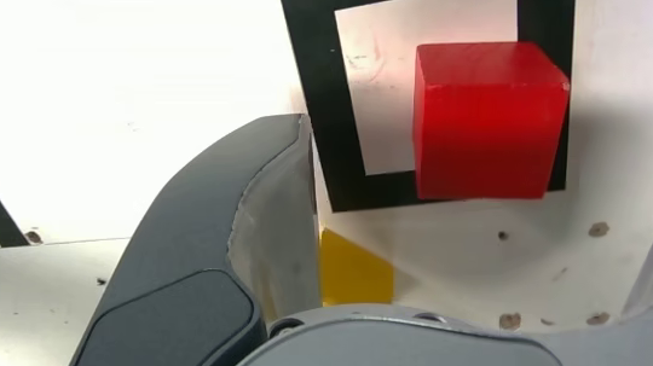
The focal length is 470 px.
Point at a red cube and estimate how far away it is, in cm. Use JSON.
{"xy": [490, 100], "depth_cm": 13.7}
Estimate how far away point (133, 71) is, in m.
0.192
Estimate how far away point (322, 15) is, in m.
0.170
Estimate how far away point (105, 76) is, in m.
0.195
